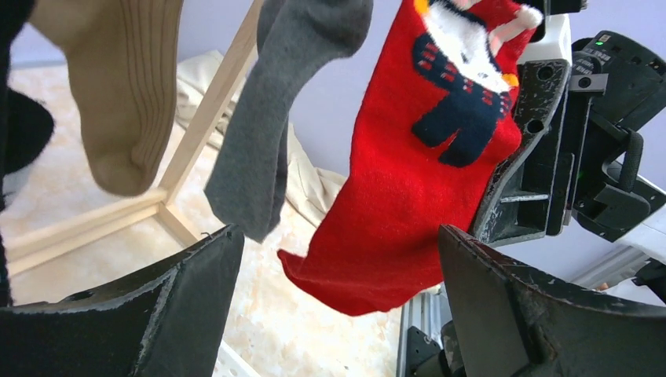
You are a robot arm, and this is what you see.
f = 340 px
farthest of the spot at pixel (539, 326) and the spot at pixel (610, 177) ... the spot at pixel (610, 177)
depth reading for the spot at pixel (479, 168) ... 15.1 cm
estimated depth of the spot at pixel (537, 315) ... 7.3 cm
